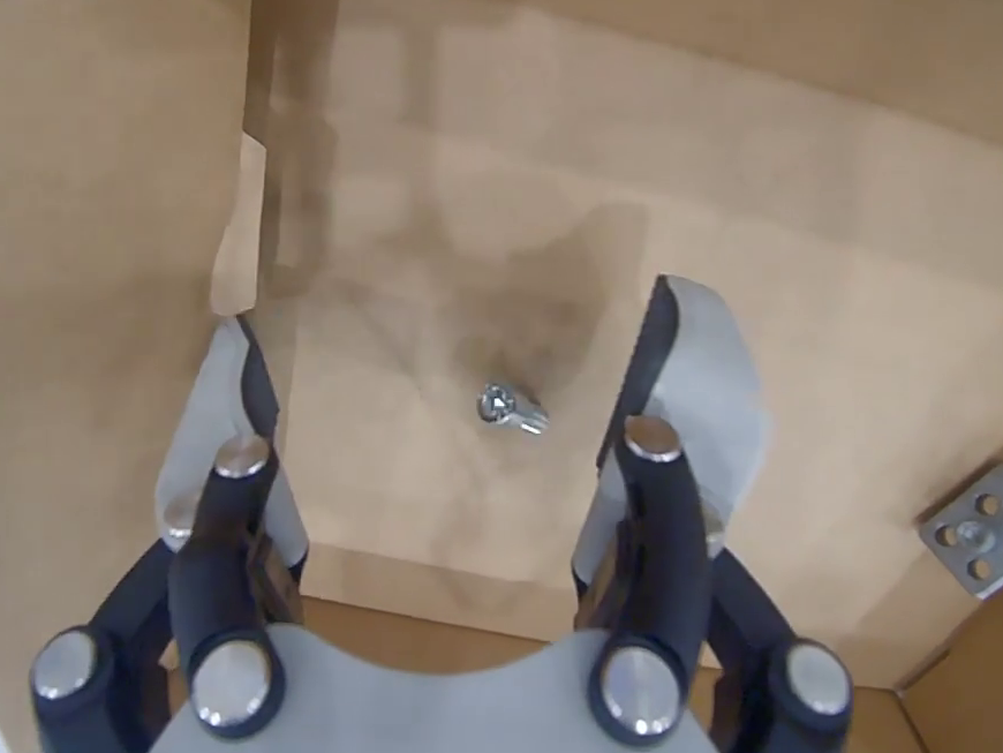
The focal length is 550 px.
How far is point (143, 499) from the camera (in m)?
0.124
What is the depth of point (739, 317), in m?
0.140
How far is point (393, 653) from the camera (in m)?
0.188
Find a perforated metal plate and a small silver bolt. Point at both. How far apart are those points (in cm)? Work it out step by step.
Perforated metal plate: pixel (1000, 528), depth: about 15.1 cm
Small silver bolt: pixel (512, 406), depth: about 15.0 cm
Offset across the image: about 14.5 cm
Depth offset = 15.1 - 15.0 = 0.1 cm
Straight-line distance = sqrt(offset across the image^2 + depth offset^2) = sqrt(14.5^2 + 0.1^2) = 14.5 cm
